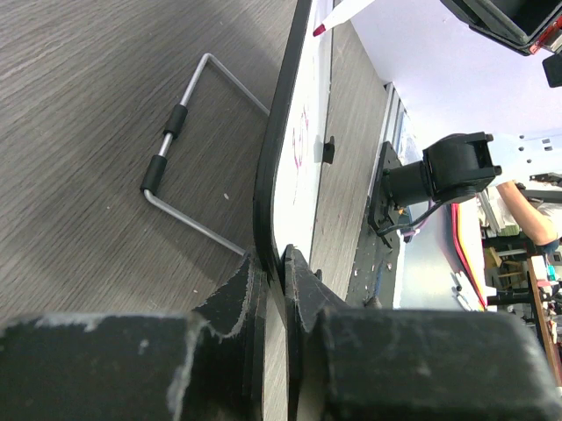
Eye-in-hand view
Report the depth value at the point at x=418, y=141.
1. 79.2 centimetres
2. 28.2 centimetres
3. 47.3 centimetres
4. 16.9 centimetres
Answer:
1.
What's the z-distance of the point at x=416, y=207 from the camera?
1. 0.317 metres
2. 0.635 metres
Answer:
2.
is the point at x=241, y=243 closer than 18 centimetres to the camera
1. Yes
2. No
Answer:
2.
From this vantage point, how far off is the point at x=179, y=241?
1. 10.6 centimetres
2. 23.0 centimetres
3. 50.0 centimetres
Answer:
2.
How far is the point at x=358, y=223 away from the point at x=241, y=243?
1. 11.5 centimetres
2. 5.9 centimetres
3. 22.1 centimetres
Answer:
3.
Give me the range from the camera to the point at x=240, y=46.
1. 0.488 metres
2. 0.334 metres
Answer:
2.
